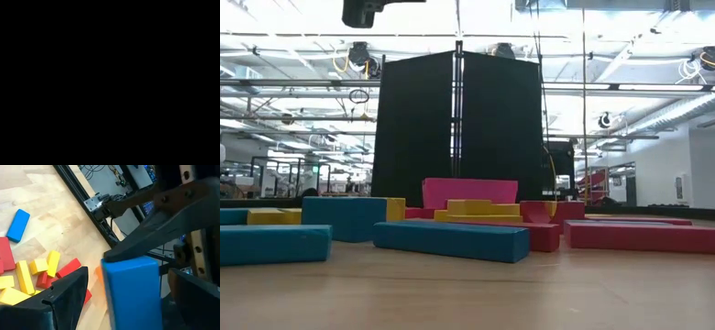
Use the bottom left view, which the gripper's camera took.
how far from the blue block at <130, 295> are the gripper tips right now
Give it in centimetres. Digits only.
2.8
